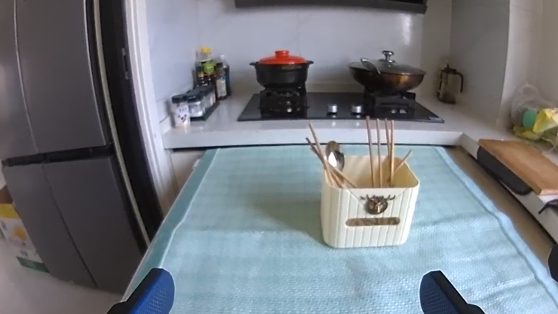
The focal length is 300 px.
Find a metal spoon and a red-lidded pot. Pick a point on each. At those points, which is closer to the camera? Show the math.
Metal spoon: pixel (335, 157), depth ≈ 52.0 cm
Red-lidded pot: pixel (283, 71), depth ≈ 97.0 cm
Comparison: 52.0 < 97.0
Closer: metal spoon
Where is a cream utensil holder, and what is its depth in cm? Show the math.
Position in the image: (365, 215)
Edges: (321, 199), (414, 206)
Span in pixels = √((414 − 321)² + (206 − 199)²) = 93 px
Real span ≈ 15.4 cm
Distance from the camera = focal length × real span ÷ span in pixels = 300 × 15.4 ÷ 93 = 49.7 cm
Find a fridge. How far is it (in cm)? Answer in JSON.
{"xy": [55, 86], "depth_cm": 69.6}
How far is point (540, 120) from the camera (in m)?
0.708
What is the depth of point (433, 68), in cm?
123.1
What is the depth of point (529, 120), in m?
0.761
